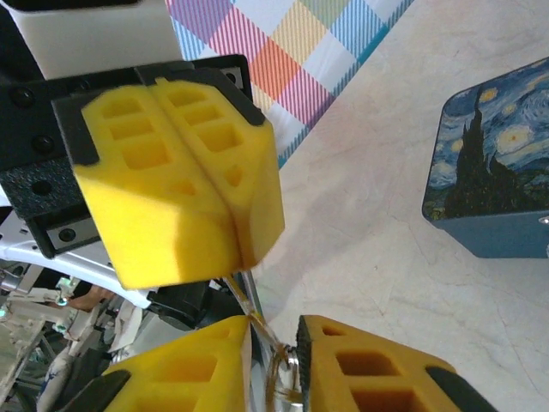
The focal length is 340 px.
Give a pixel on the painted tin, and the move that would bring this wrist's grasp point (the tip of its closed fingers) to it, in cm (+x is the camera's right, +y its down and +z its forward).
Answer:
[497,172], offset (15.4, -5.9, 13.6)

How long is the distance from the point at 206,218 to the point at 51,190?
0.083m

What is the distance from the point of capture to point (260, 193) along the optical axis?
7.5cm

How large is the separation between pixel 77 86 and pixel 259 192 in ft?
0.258

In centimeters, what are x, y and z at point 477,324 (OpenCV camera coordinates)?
(16.2, 9.2, 26.1)

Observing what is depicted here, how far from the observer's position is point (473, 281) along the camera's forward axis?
0.279 metres

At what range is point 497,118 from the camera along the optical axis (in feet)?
0.819

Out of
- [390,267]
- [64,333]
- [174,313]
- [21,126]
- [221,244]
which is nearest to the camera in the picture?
[221,244]

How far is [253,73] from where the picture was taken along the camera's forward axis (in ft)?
2.261

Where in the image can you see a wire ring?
[280,378]

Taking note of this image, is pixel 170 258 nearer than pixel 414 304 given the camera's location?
Yes

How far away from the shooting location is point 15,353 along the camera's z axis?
2903mm

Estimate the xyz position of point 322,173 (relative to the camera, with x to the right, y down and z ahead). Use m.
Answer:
(0.088, -0.056, 0.563)

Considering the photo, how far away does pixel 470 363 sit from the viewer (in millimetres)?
251

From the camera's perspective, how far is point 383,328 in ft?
1.069

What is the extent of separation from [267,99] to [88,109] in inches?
26.05

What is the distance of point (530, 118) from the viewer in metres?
0.228

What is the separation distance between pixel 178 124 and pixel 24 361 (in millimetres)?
3763

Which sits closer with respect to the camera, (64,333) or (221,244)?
(221,244)
